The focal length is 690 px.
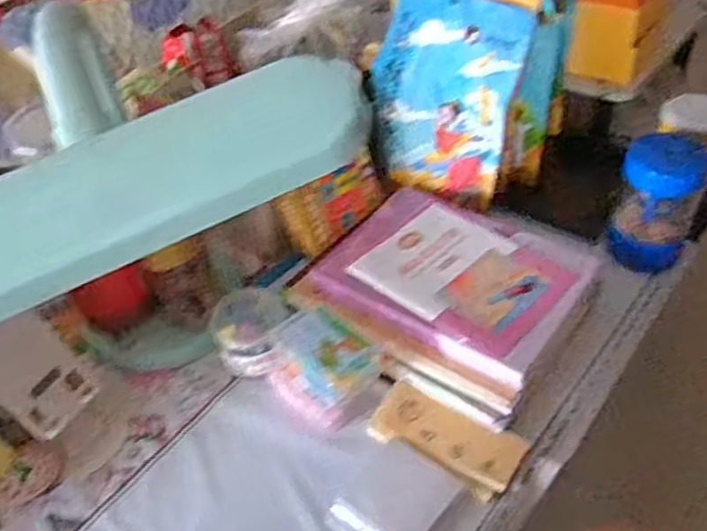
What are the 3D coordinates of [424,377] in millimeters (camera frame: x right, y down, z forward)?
(63, 100, 611)

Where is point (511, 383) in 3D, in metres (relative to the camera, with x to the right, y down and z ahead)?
(0.134, 0.100, 0.579)

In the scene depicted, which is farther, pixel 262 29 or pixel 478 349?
pixel 262 29

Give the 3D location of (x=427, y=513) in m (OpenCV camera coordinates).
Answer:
(0.059, 0.198, 0.541)

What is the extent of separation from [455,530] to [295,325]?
0.222m

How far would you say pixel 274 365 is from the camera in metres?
0.634

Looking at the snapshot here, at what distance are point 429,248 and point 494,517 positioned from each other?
0.864ft

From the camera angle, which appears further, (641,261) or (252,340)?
(641,261)

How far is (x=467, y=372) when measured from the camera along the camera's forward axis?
0.599m

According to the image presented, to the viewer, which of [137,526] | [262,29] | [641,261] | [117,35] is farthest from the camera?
[117,35]

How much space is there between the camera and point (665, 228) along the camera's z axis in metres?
0.684

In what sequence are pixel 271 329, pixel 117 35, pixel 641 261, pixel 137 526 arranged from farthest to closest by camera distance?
pixel 117 35
pixel 641 261
pixel 271 329
pixel 137 526

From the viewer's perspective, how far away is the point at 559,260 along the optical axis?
667mm

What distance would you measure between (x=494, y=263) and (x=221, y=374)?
28.5cm

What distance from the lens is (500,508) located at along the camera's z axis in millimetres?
549

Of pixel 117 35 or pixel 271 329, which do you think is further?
pixel 117 35

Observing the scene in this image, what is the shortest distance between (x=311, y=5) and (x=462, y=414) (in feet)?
1.828

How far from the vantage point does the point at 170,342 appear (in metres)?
0.665

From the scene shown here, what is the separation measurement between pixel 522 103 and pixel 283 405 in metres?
0.413

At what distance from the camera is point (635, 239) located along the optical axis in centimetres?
68.4

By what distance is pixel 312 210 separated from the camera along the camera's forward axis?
0.706 meters

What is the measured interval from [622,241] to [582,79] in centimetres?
25.9

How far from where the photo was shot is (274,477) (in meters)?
0.583
